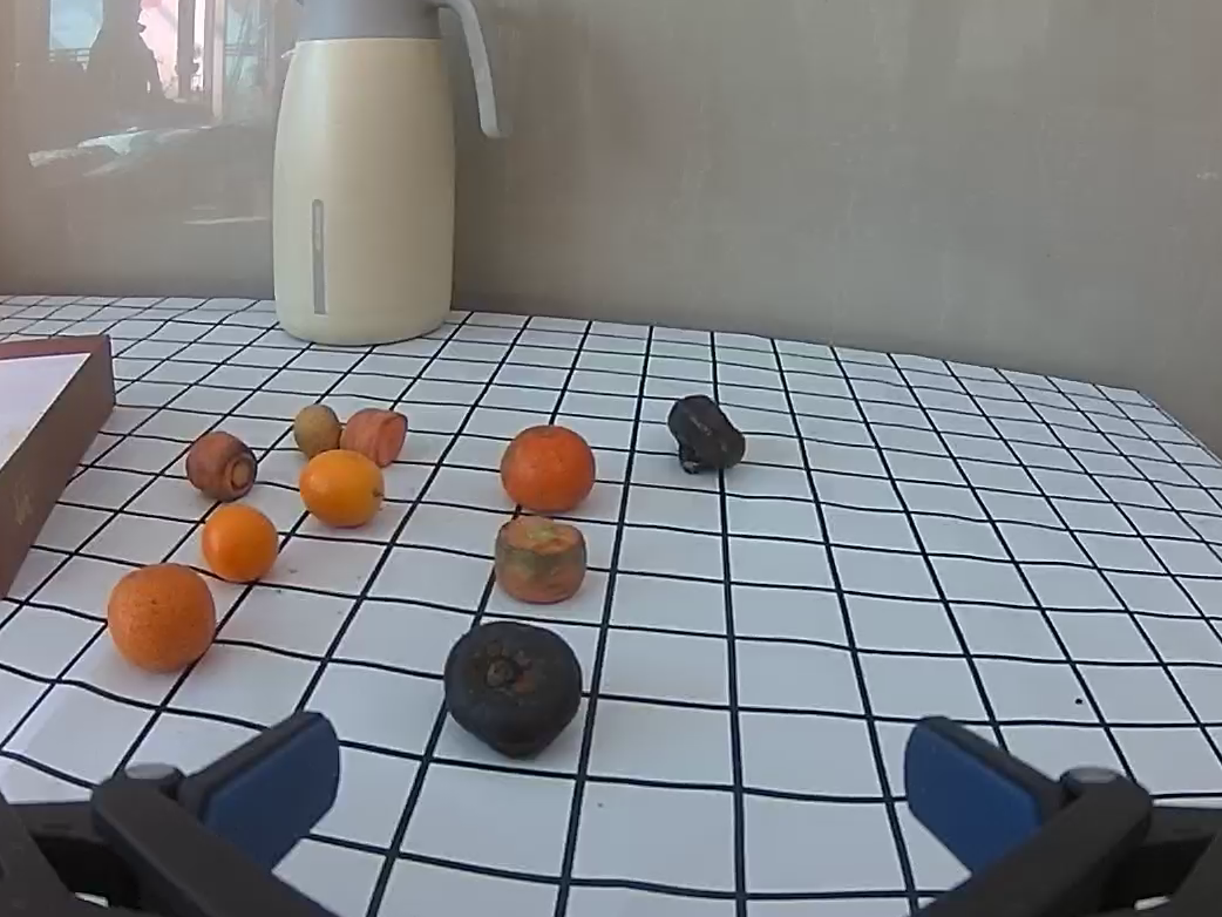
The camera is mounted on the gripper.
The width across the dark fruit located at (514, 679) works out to 42 millimeters.
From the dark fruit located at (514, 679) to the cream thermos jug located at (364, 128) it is 419 millimeters.
